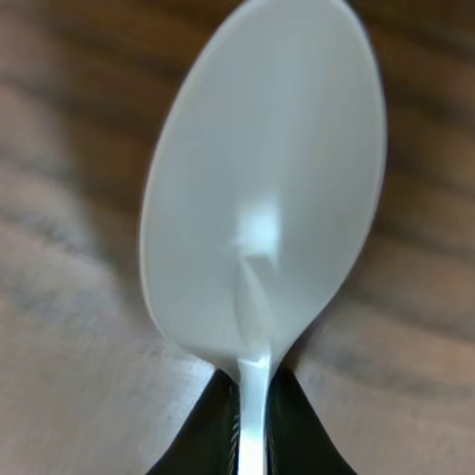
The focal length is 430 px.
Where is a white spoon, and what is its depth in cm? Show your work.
Position in the image: (265, 198)
Edge pixels: (149, 175), (352, 264)
Size in pixels = √((352 − 149)² + (264 − 175)²) = 222 px
True size ≈ 3.9 cm
Depth = focal length × true size ÷ size in pixels = 430 × 3.9 ÷ 222 = 7.6 cm
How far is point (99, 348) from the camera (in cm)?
9.3
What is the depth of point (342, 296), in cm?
8.5
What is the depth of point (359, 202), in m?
0.072
